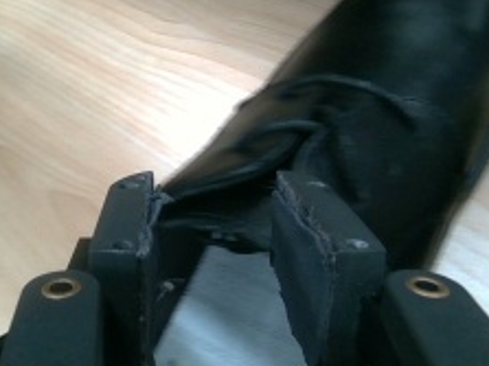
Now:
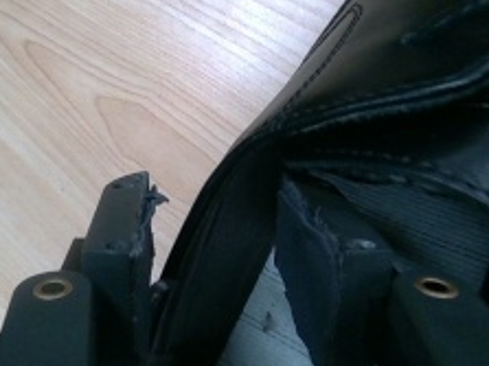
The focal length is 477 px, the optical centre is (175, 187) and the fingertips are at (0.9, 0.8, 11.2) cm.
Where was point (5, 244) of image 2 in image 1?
out of view
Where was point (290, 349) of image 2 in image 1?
out of view
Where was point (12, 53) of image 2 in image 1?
out of view
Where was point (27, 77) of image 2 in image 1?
out of view
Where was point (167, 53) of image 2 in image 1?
[110, 159]
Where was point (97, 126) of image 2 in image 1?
[49, 215]
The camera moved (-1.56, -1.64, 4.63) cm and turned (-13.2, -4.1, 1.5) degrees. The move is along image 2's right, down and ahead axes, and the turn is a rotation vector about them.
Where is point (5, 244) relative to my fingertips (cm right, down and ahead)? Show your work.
Same point in image 1: out of view, so can't triangulate
Estimated depth ≈ 23.2 cm
Right of the camera = (x − centre x) × depth ÷ focal length = (5 − 175) × 23.2 ÷ 477 = -8.3 cm
Down from the camera = (y − centre y) × depth ÷ focal length = (244 − 187) × 23.2 ÷ 477 = 2.8 cm
From the fingertips = (right, down, depth) − fingertips = (-8.3, 2.8, 23.2) − (0.9, 0.8, 11.2) = (-9.2, 2.0, 12.0) cm
Would the fingertips close on that exact spot? no
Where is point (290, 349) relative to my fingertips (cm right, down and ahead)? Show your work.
Same point in image 1: out of view, so can't triangulate
Estimated depth ≈ 17.0 cm
Right of the camera = (x − centre x) × depth ÷ focal length = (290 − 175) × 17.0 ÷ 477 = 4.1 cm
Down from the camera = (y − centre y) × depth ÷ focal length = (349 − 187) × 17.0 ÷ 477 = 5.8 cm
From the fingertips = (right, down, depth) − fingertips = (4.1, 5.8, 17.0) − (0.9, 0.8, 11.2) = (3.2, 5.0, 5.8) cm
Would the fingertips close on that exact spot? no
